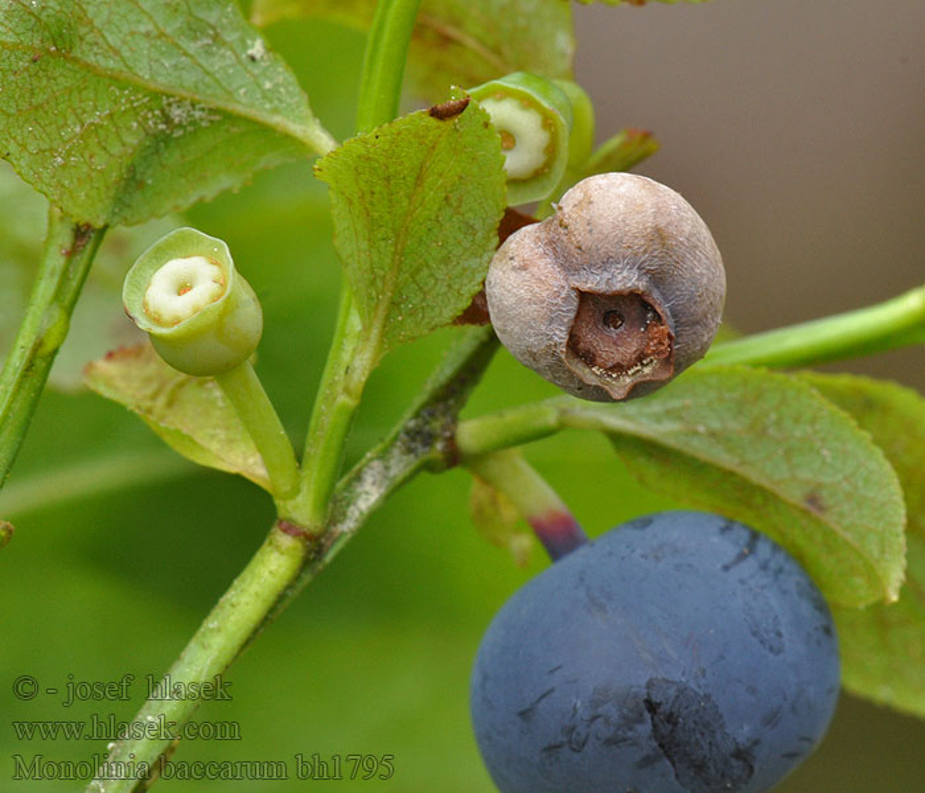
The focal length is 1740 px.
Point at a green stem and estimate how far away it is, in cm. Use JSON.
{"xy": [319, 463], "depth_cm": 3.6}
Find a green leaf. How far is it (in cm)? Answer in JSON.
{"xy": [772, 471], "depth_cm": 4.2}
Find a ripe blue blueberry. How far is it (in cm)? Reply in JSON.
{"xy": [657, 665], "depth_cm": 3.9}
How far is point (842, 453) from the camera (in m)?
0.041
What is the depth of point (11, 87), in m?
0.036
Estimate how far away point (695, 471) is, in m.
0.043
